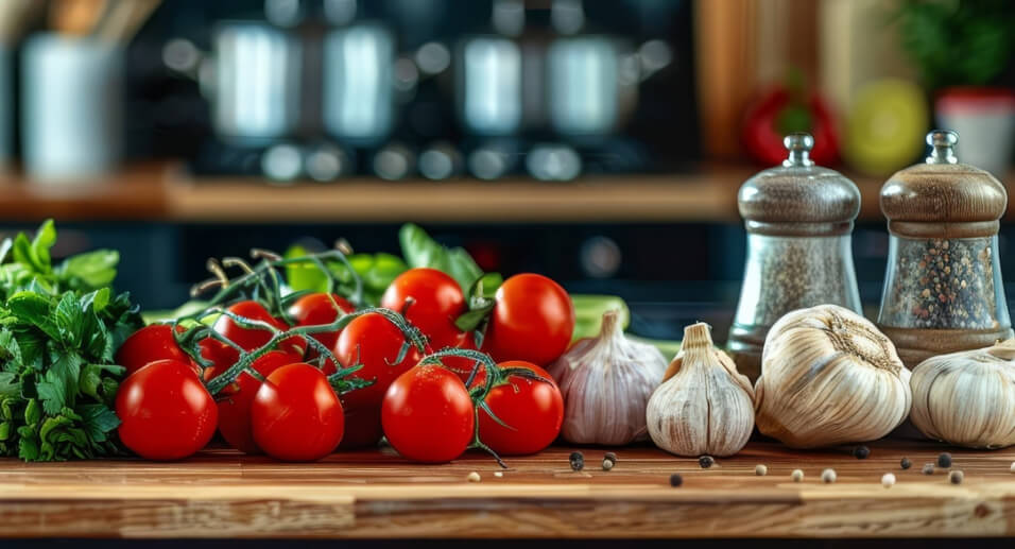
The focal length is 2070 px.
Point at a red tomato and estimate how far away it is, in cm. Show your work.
Location: (166, 411)
Edges: (134, 373), (196, 450)
Size in the image = √((196 − 134)² + (450 − 373)²) = 99 px
Actual size ≈ 4.3 cm
Distance = focal length × actual size / size in the image = 2070 × 4.3 / 99 = 89.9 cm
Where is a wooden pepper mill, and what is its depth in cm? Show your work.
Location: (792, 247)
Edges: (752, 379), (813, 139)
Size in the image = √((813 − 752)² + (379 − 139)²) = 248 px
Actual size ≈ 11.8 cm
Distance = focal length × actual size / size in the image = 2070 × 11.8 / 248 = 98.5 cm
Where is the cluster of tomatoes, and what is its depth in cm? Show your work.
Location: (371, 358)
Edges: (119, 396), (565, 348)
Size in the image = √((565 − 119)² + (396 − 348)²) = 449 px
Actual size ≈ 20.0 cm
Distance = focal length × actual size / size in the image = 2070 × 20.0 / 449 = 92.2 cm
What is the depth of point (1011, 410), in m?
0.922
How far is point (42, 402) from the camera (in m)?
0.898
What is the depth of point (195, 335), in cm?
93.7
